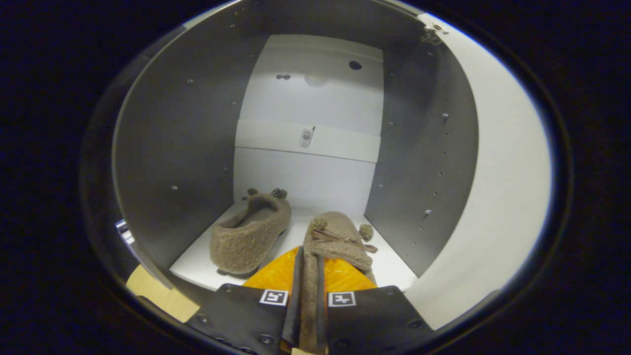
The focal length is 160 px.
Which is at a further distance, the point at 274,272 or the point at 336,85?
the point at 336,85

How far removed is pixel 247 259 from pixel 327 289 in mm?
105

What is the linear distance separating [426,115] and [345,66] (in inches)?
11.04

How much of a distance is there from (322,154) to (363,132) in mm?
117

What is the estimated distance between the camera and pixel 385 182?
0.32 m

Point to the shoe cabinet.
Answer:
(177, 148)

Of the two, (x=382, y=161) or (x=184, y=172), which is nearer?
(x=184, y=172)

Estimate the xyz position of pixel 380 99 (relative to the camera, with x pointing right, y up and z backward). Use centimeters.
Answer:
(15.9, 24.8, -34.0)

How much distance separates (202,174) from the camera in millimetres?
217

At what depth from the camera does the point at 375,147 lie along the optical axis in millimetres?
362

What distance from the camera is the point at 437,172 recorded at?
0.582ft

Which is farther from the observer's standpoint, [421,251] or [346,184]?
[346,184]

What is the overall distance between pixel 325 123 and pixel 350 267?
333 mm

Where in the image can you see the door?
(498, 197)

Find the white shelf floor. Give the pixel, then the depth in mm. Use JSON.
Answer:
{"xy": [197, 264], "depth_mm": 139}

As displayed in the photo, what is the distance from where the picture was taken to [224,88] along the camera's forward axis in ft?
0.69

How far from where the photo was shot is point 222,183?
0.30 meters

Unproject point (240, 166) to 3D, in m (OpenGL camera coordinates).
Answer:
(-0.183, 0.046, -0.345)

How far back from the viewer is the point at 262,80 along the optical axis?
0.991 ft

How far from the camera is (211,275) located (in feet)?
0.42
